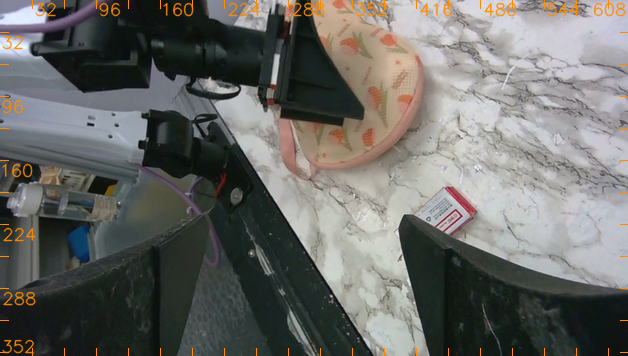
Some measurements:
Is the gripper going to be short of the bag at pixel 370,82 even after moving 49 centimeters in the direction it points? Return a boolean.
False
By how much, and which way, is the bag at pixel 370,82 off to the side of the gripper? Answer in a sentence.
The TCP must translate sideways to align with the bag at pixel 370,82, by 7.1 centimeters to the right.
